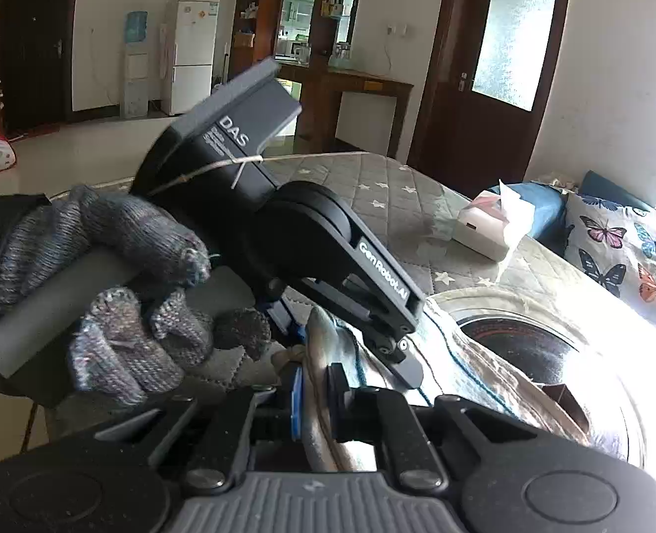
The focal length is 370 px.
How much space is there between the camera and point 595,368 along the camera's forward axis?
318mm

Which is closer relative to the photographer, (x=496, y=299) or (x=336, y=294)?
(x=336, y=294)

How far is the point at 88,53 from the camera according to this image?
9.438ft

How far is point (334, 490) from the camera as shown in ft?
0.168

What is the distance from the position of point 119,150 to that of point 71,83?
1.389m

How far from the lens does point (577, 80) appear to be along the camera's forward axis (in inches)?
56.44

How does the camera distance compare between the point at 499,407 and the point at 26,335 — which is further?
the point at 499,407

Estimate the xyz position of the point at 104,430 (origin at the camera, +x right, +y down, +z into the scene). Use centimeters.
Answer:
(-4.7, 3.5, 6.2)

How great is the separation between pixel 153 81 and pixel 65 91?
1.067 meters

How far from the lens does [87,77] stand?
3.017 m

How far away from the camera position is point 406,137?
247.7cm

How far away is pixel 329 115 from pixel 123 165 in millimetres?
1737

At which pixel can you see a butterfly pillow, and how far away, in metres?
[625, 256], 1.095 metres

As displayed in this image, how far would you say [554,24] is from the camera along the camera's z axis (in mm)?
1408

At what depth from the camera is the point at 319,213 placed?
0.139 m

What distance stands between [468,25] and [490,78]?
16.49 inches

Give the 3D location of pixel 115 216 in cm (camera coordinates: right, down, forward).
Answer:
(-7.4, -1.8, 11.3)

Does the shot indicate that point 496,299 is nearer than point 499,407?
No
